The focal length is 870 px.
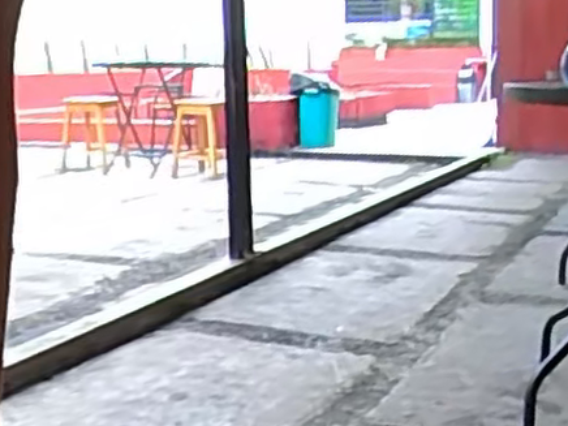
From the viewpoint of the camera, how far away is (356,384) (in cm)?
208.1

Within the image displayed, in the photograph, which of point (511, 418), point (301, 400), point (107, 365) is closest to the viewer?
point (511, 418)

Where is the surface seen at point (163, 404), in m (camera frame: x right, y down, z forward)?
(-0.270, 0.432, 1.987)

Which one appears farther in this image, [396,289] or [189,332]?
[396,289]

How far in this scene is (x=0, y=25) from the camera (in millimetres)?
383

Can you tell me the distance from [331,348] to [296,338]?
6.02 inches

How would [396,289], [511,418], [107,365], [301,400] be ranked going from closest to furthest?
[511,418], [301,400], [107,365], [396,289]

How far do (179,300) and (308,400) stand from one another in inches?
35.16

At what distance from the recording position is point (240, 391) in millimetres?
2044

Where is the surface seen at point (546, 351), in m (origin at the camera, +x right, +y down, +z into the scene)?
(0.633, 0.334, 2.056)

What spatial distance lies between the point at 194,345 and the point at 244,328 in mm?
254

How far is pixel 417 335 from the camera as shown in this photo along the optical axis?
247.6 centimetres

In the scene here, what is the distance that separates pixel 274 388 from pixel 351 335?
0.50m

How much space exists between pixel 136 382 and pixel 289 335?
1.701 ft

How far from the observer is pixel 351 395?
2019mm

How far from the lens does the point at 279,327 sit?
260.5cm

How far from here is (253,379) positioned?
2104mm

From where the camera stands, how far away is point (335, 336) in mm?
2462

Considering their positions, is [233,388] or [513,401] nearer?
[513,401]

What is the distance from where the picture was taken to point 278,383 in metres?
2.08

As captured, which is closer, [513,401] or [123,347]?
[513,401]

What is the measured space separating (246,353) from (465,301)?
0.79m

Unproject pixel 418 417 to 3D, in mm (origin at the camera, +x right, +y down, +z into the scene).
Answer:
(290, 441, 1854)
